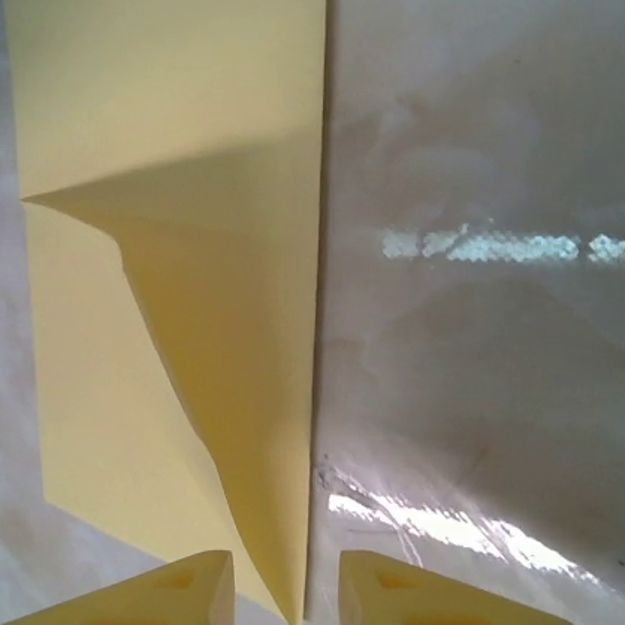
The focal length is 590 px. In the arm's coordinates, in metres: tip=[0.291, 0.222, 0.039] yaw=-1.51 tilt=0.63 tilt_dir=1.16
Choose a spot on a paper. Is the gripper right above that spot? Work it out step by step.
Paper: at (169, 106)
Where the gripper would land: (366, 511)
Gap right in the picture ≈ -0.045 m
Gap up in the picture ≈ 0.081 m
Picture right, in the arm's axes = (cos(yaw), sin(yaw)) = (cos(-1.51), sin(-1.51)) = (0.061, -0.998)
Picture up, in the arm's axes = (-sin(yaw), cos(yaw)) = (0.998, 0.061)
Move = gap right * picture right + gap up * picture up = -0.045 * (0.061, -0.998) + 0.081 * (0.998, 0.061) = (0.078, 0.050) m
New position = tip + move = (0.291, 0.222) + (0.078, 0.050) = (0.369, 0.272) m
Length of the move = sqrt(0.078^2 + 0.050^2) = 0.093 m
Lined up (within 0.02 m)? 0.093 >= 0.02, so no
